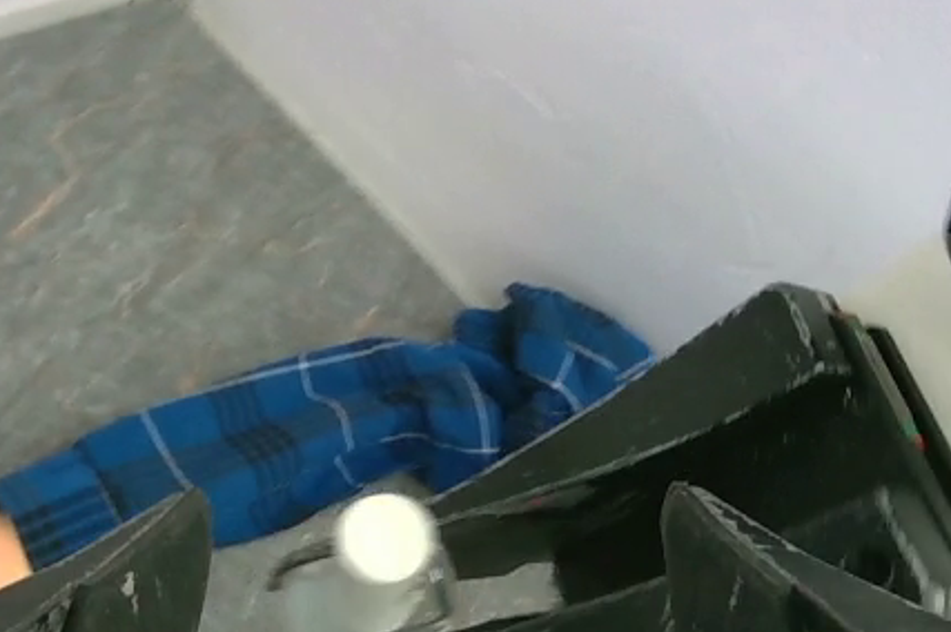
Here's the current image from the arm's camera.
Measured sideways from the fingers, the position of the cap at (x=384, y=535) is 0.9 cm to the left.
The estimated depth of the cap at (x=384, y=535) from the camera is 14.4 cm.
